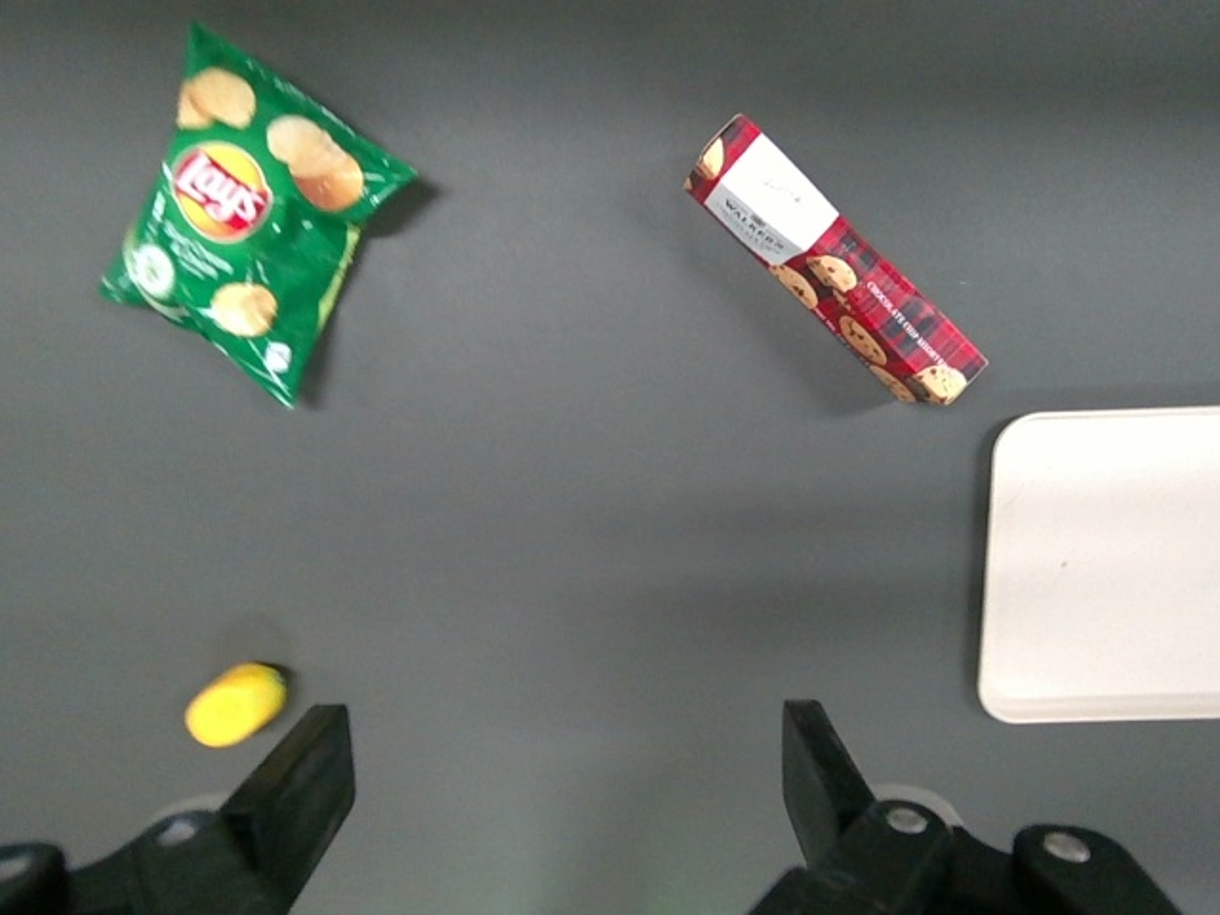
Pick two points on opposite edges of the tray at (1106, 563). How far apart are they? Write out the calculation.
Real span ≈ 26.7 cm
Edges: (1098, 412), (1098, 721)
Apparent span = 721 - 412 = 309 px
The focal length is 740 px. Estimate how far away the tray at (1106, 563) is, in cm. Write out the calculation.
Distance from the camera = focal length · real span / apparent span = 740 · 26.7 / 309 = 63.9 cm
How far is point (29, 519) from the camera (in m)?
0.602
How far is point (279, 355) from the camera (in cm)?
54.0
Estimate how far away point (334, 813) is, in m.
0.139
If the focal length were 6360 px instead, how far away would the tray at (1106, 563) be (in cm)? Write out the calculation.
Distance from the camera = focal length · real span / apparent span = 6360 · 26.7 / 309 = 549.6 cm
